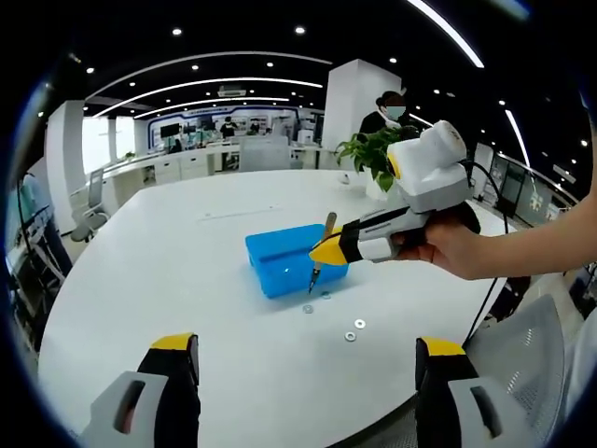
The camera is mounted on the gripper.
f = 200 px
the potted plant @ (364,154) distance from lens: 682 mm
3D distance between the surface at (185,176) and the surface at (331,154): 2230 mm
3D dist the surface at (390,385) to the potted plant @ (364,154): 719 mm
the surface at (185,176) distance to camera: 2011 mm
